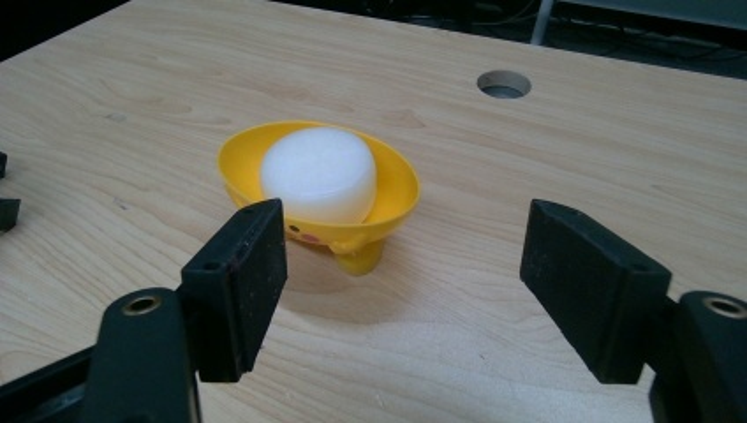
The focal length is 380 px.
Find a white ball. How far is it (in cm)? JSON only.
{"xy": [318, 171], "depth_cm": 20.3}
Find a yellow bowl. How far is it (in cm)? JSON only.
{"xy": [353, 242], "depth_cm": 20.0}
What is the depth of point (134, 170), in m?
0.31
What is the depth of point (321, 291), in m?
0.23
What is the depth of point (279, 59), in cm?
41.8
